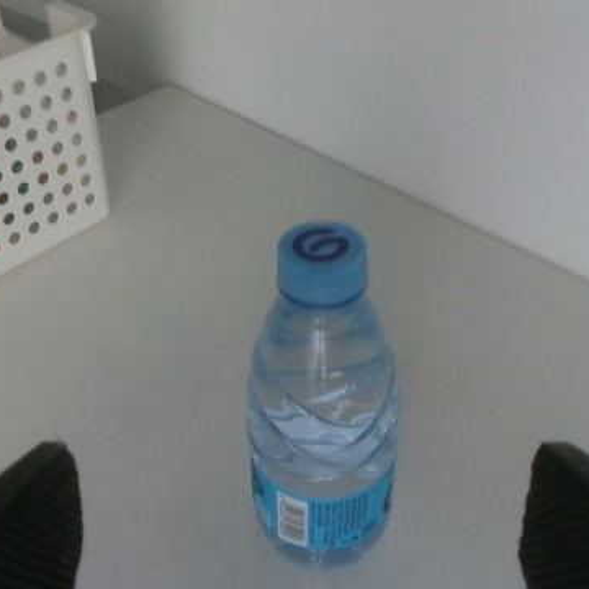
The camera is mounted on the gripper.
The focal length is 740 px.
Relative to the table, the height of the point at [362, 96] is 0.072 meters.
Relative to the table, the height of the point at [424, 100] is 0.085 meters.
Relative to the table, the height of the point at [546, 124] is 0.096 meters.
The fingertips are 0.210 meters off the table.
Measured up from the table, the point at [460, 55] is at 0.123 meters.
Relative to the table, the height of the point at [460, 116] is 0.083 meters.
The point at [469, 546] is 0.000 meters above the table.
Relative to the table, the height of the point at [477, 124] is 0.081 meters.
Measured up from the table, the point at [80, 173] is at 0.050 meters.
